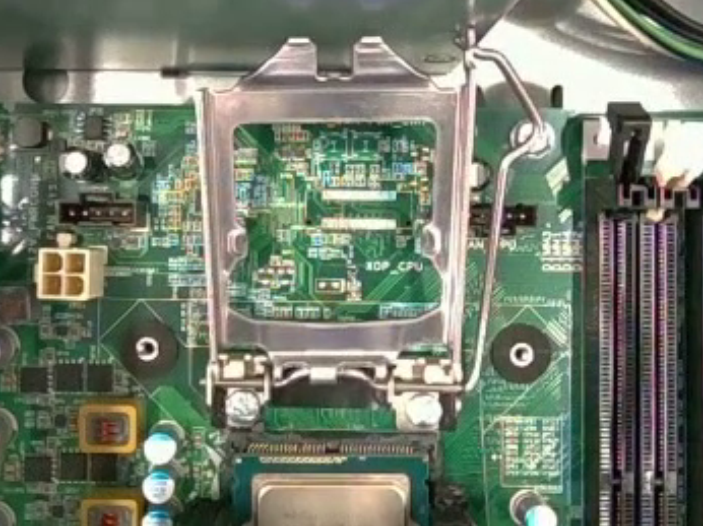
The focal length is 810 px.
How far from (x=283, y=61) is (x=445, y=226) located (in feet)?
0.140

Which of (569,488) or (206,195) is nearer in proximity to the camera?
(206,195)

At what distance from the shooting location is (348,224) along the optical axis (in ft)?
0.535

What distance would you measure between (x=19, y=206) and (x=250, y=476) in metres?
0.071

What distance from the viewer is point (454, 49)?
15.0 cm

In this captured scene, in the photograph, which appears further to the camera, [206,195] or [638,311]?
[638,311]

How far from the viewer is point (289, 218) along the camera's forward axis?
162 mm

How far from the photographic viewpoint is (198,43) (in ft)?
0.477

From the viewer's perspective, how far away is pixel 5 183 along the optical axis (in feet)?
0.519

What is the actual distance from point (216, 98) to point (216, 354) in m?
0.051

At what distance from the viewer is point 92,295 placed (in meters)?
0.152

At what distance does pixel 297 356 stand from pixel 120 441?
0.038 m

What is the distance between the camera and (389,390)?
160mm

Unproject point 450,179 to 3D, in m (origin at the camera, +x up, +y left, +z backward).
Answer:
(0.015, -0.017, -0.144)

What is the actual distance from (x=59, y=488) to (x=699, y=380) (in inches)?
5.06

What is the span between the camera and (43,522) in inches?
6.31

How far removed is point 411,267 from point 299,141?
0.112ft

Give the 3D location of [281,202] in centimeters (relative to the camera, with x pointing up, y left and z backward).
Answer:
(1.2, 1.4, -16.2)

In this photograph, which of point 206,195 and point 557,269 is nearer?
point 206,195

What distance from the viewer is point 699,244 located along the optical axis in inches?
6.38

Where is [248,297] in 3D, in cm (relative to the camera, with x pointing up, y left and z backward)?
(-0.7, 2.1, -16.2)
